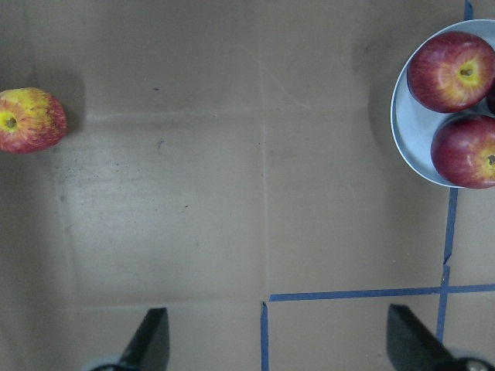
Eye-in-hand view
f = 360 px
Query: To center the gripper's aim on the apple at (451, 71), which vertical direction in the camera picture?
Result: Up
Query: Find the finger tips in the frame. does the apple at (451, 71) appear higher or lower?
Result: Higher
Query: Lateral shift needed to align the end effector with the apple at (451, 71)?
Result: Right: 17.4 cm
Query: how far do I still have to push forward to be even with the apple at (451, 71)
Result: 19.0 cm
